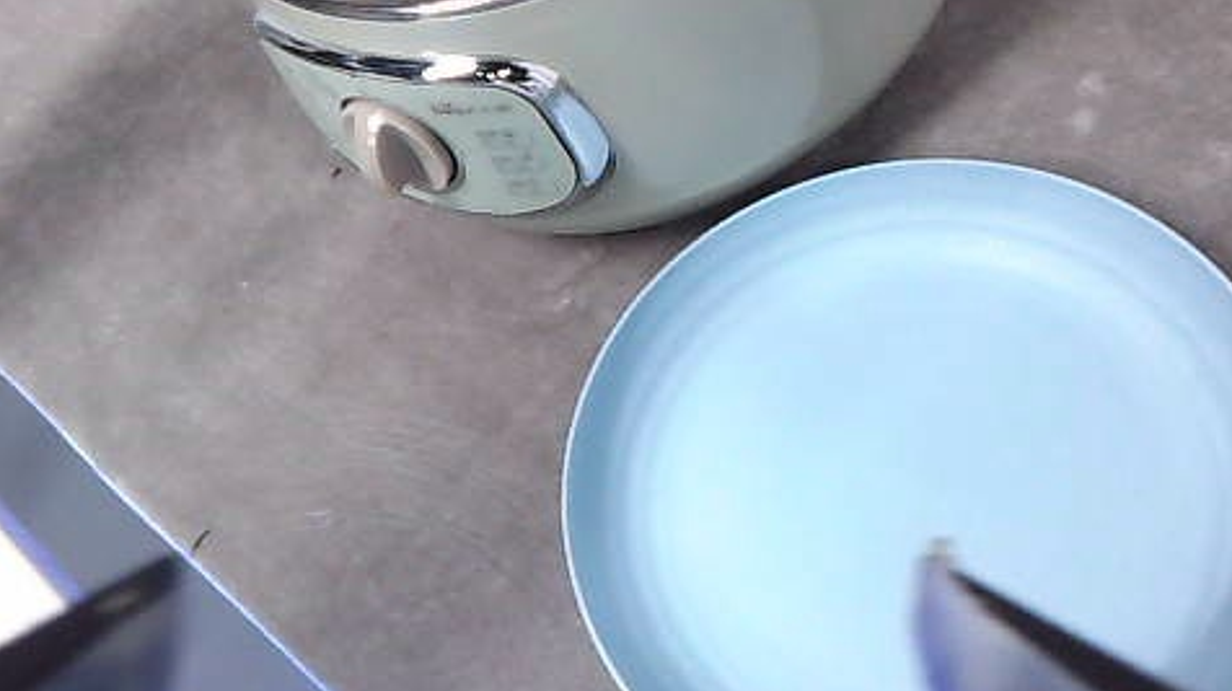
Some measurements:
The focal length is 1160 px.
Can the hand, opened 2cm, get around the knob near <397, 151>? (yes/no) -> no
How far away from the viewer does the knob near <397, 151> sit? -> 36cm
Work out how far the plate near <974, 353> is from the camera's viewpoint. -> 36cm
